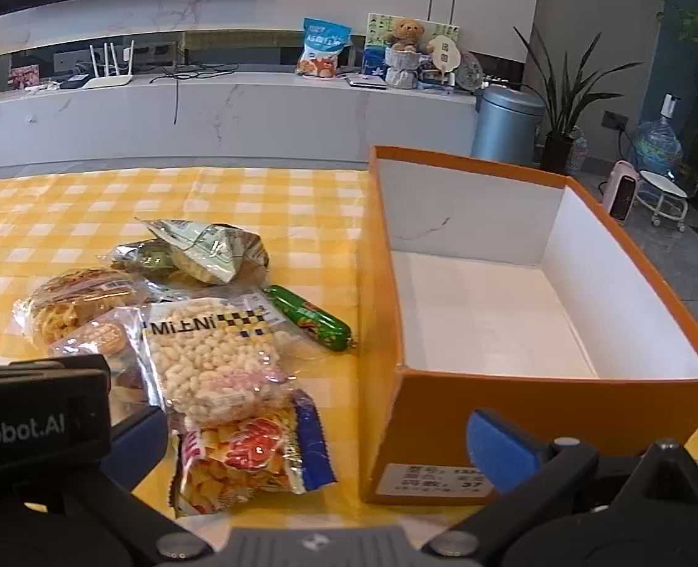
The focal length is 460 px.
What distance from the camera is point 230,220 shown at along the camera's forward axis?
0.529 metres

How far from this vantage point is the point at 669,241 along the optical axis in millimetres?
1728

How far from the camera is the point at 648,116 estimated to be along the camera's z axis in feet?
6.794

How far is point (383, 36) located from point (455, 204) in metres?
1.643

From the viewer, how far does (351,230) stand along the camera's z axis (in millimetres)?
535

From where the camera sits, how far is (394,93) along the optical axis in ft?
5.655

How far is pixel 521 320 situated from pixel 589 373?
86 mm

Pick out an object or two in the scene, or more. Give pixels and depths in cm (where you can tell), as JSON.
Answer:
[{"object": "green-white bag", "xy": [202, 248], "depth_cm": 36.9}, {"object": "red-blue bag", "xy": [252, 456], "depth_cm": 25.3}, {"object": "white puffed-snack bag", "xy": [215, 360], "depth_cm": 26.8}, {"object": "empty orange box", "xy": [532, 422]}, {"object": "green sausage", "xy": [308, 320], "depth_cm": 38.3}]

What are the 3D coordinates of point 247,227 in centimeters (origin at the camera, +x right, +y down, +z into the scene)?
(-11.4, -6.3, 51.9)

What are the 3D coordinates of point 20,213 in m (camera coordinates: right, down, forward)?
(-0.432, -0.096, 0.506)

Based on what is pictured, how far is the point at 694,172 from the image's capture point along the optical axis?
5.886ft

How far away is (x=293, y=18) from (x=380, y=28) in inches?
14.66

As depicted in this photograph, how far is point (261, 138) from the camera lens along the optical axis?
178.9 cm

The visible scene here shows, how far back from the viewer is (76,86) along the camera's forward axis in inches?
64.00

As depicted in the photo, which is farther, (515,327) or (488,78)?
(488,78)

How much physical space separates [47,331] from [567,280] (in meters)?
0.491

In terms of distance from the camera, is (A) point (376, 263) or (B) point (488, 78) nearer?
(A) point (376, 263)

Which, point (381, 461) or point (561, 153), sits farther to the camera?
point (561, 153)
